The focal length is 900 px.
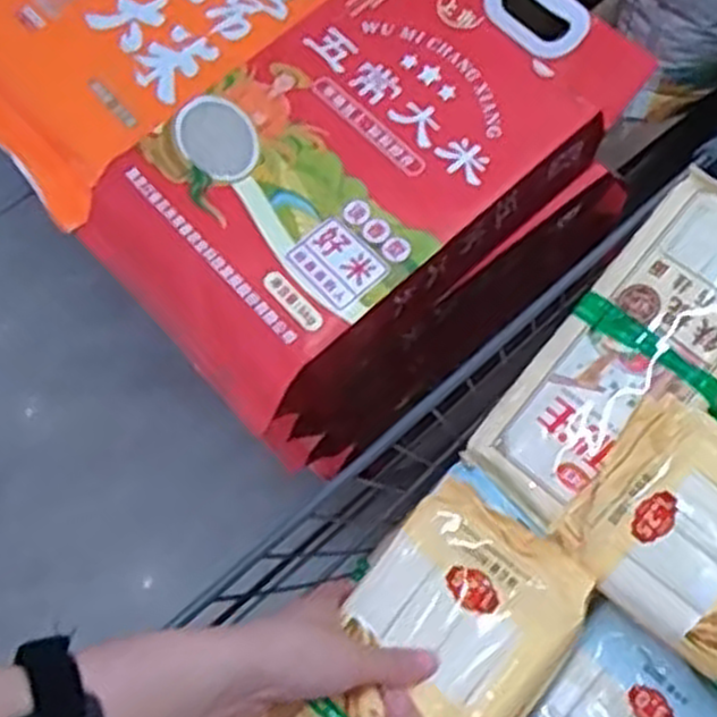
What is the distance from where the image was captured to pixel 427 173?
705 mm

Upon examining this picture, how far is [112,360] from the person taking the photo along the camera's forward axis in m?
1.595

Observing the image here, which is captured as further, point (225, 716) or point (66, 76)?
point (66, 76)

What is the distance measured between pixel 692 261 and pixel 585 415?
0.132m

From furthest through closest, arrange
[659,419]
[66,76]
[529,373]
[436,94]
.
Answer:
[66,76] → [436,94] → [529,373] → [659,419]

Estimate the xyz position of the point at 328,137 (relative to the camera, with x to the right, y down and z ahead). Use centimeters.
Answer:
(-2.3, -18.0, 72.7)

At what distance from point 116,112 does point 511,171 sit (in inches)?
13.58

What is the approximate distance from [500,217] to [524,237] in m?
0.052

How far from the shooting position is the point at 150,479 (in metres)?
1.507

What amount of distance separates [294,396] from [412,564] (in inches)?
8.46

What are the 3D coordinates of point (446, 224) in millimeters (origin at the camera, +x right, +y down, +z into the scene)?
(68, -103, 678)

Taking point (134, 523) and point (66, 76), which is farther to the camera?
point (134, 523)

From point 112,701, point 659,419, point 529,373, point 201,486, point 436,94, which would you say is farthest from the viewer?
point 201,486

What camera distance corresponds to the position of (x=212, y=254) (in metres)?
0.710

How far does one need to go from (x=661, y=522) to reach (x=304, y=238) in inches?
13.35

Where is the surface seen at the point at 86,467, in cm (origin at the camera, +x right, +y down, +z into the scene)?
(-45.3, 18.1, 157.3)

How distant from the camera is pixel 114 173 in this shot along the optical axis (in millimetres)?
745

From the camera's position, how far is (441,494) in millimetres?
531

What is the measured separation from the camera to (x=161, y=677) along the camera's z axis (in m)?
0.420

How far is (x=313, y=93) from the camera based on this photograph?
29.52 inches

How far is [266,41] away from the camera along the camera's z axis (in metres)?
0.787

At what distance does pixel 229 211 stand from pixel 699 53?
1.936 feet

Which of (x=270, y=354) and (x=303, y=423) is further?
(x=303, y=423)
